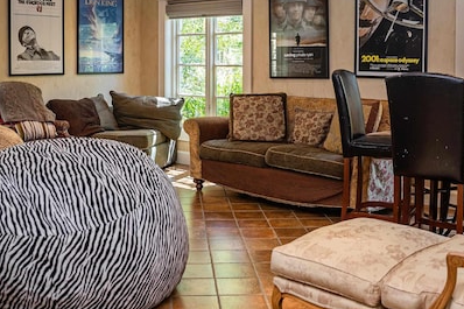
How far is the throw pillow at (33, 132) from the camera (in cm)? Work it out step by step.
Edge pixels: (16, 132), (56, 127)
Physical span: about 36.3 cm
Apparent span = sqrt((56 - 16)^2 + (132 - 127)^2) = 40 px
Focal length: about 590 px
Distance = focal length * physical span / apparent span = 590 * 36.3 / 40 = 535.4 cm
